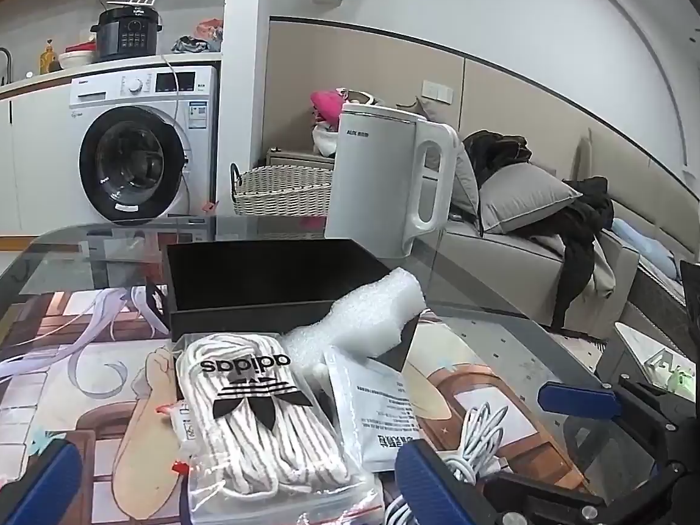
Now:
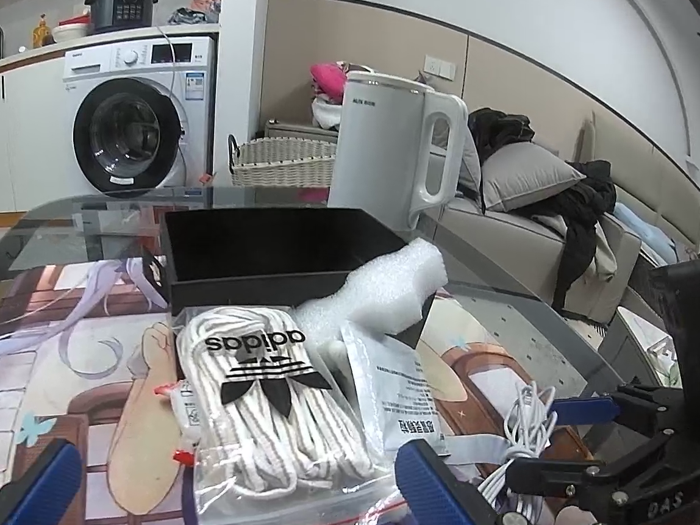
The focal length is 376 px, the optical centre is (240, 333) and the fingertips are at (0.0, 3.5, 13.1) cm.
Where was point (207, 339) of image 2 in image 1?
[202, 362]
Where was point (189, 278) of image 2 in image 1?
[187, 308]
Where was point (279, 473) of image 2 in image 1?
[263, 478]
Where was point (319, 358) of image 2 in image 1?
[303, 379]
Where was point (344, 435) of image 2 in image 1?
[323, 447]
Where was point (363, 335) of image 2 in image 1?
[344, 358]
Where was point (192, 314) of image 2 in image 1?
[190, 340]
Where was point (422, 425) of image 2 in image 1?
[402, 441]
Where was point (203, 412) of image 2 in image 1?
[197, 426]
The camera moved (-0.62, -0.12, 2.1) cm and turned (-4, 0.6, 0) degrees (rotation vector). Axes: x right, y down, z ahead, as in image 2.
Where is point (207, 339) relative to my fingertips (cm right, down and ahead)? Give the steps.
Same point in image 1: (202, 362)
Lens distortion: small
Without the rotation = (202, 362) rotated by (4, -0.6, 0) degrees = (198, 336)
Parallax in x = 198 − 207 = -9 px, too small to triangulate
Depth by eye ≈ 16.1 cm
Right of the camera = (x − centre x) × depth / focal length = (207 − 240) × 16.1 / 376 = -1.4 cm
Down from the camera = (y − centre y) × depth / focal length = (339 − 333) × 16.1 / 376 = 0.3 cm
From the fingertips = (right, down, depth) − fingertips = (-1.4, 0.3, 16.1) − (0.0, 3.5, 13.1) = (-1.4, -3.2, 3.0) cm
Between the fingers? no
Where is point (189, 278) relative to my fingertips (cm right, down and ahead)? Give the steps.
Same point in image 1: (187, 308)
Lens distortion: small
Without the rotation = (187, 308) rotated by (4, -0.6, 0) degrees = (183, 281)
Parallax in x = 183 − 189 = -6 px, too small to triangulate
Depth by eye ≈ 31.0 cm
Right of the camera = (x − centre x) × depth / focal length = (189 − 240) × 31.0 / 376 = -4.2 cm
Down from the camera = (y − centre y) × depth / focal length = (278 − 333) × 31.0 / 376 = -4.5 cm
From the fingertips = (right, down, depth) − fingertips = (-4.2, -4.5, 31.0) − (0.0, 3.5, 13.1) = (-4.2, -8.0, 17.9) cm
Between the fingers? no
